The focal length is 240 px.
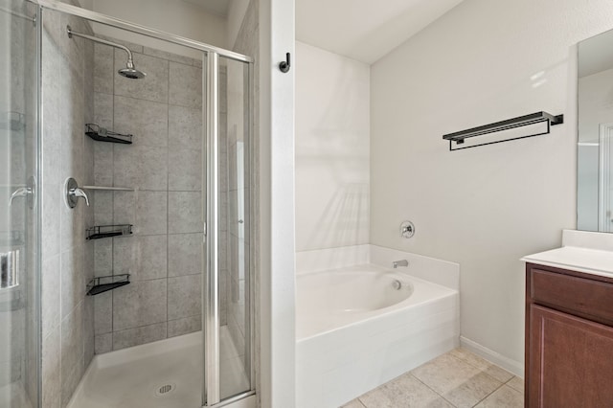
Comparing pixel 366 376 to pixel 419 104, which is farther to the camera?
pixel 419 104

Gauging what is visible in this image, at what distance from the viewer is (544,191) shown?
1.44 meters

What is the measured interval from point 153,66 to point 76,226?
1.26m

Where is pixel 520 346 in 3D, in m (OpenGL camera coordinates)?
(1.34, -0.89, -1.53)

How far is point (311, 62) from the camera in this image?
2324 mm

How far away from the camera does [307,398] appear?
4.14ft

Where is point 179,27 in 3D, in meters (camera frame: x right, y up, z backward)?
(-1.07, 1.49, -2.06)

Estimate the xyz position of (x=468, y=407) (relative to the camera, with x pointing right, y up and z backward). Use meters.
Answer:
(0.88, -1.10, -1.32)

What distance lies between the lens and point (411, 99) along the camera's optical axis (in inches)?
87.0

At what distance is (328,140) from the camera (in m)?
2.41

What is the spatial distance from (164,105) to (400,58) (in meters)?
2.12

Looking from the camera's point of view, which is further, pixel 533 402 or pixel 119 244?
pixel 119 244

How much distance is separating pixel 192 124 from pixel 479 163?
2.12 metres

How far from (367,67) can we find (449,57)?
894 millimetres

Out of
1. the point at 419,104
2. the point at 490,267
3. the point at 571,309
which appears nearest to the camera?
the point at 571,309

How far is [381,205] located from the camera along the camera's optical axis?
252 cm

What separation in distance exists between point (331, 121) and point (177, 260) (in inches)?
73.8

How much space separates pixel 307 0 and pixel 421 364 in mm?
2710

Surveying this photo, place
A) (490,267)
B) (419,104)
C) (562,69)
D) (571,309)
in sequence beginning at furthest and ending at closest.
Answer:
(419,104), (490,267), (562,69), (571,309)

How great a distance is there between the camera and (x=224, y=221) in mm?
1327

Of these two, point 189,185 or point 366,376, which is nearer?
point 366,376

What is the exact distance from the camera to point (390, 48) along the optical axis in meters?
2.34

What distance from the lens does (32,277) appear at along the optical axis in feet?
3.17
